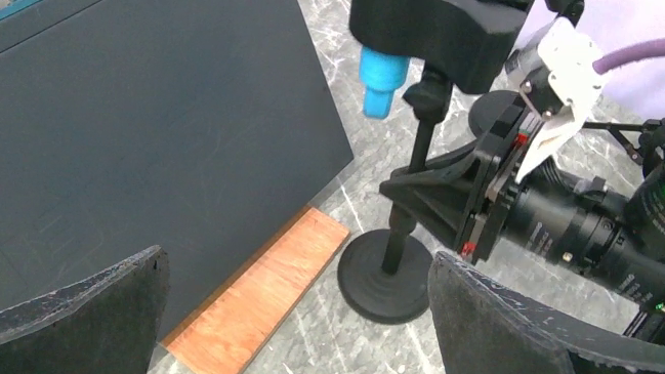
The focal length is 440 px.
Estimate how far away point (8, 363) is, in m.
0.068
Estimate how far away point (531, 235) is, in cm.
27.4
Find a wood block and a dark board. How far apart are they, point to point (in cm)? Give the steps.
Wood block: at (216, 341), depth ≈ 44.3 cm
Dark board: at (114, 125), depth ≈ 34.3 cm
Difference across the image ≈ 20.7 cm
Depth difference = 44.3 - 34.3 = 10.0 cm
Distance = sqrt(difference across the image^2 + depth difference^2) = sqrt(20.7^2 + 10.0^2) = 23.0 cm
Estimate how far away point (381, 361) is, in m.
0.446
